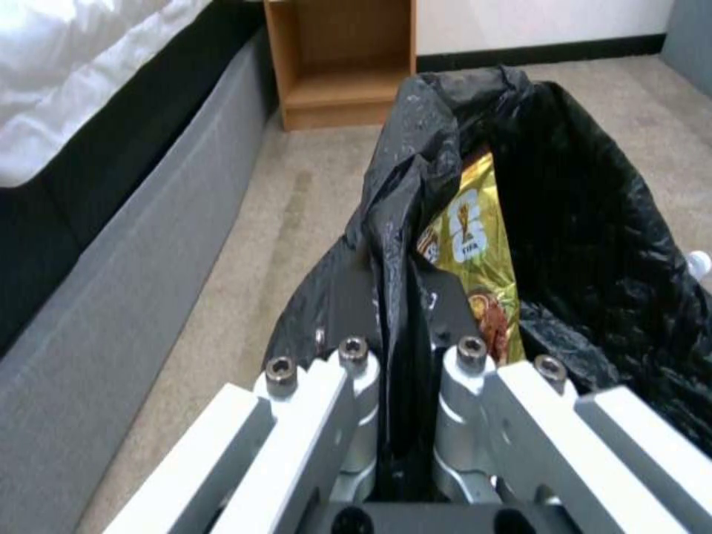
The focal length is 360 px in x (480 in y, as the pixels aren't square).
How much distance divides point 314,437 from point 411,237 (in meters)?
0.069

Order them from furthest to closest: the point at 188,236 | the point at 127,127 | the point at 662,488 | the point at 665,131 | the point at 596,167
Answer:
the point at 665,131 > the point at 188,236 > the point at 127,127 > the point at 596,167 > the point at 662,488

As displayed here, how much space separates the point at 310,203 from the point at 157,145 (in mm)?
329

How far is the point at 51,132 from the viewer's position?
378 millimetres

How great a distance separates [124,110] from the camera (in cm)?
53.0

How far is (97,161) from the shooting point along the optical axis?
480 millimetres

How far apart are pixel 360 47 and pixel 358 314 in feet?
4.198

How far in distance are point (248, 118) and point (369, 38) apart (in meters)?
0.531

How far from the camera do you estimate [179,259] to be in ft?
2.000

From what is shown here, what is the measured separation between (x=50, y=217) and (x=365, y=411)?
1.591ft

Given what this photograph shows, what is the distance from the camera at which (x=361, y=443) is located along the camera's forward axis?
0.094 m

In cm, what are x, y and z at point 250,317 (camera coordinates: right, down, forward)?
(-18.1, 6.7, 63.0)

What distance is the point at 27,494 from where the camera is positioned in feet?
1.236

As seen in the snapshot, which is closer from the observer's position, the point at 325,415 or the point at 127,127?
the point at 325,415

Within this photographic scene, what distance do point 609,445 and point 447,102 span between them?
5.01 inches

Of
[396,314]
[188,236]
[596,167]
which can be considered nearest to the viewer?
[396,314]

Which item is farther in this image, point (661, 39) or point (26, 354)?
point (661, 39)

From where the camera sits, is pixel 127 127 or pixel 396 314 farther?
pixel 127 127

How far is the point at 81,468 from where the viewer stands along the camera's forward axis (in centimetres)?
43.7

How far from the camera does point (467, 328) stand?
0.331 feet

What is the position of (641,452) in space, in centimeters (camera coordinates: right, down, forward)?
(5.4, 2.6, 6.7)

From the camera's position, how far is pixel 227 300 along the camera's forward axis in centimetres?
66.5

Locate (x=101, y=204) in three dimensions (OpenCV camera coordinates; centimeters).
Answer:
(-34.1, -6.3, 48.5)
